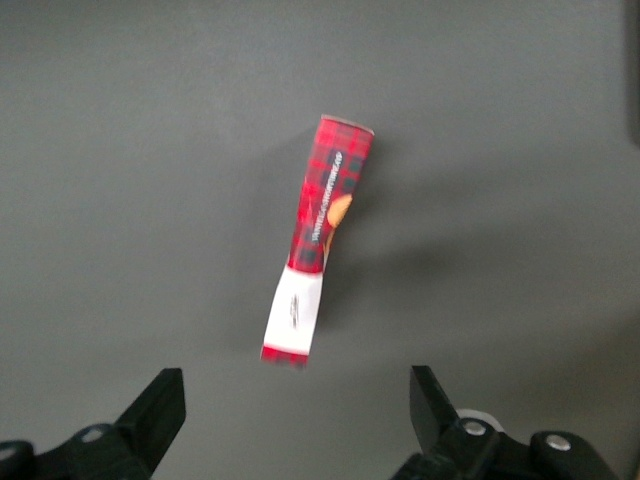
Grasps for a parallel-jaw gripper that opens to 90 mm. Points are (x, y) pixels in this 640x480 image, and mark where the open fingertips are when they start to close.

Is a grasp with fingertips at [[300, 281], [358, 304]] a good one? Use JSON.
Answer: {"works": false, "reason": "finger_hits_object"}

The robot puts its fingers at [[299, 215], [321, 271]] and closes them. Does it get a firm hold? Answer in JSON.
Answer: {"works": false, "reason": "too_narrow"}

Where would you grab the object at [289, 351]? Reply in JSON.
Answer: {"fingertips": [[280, 235], [339, 251]]}

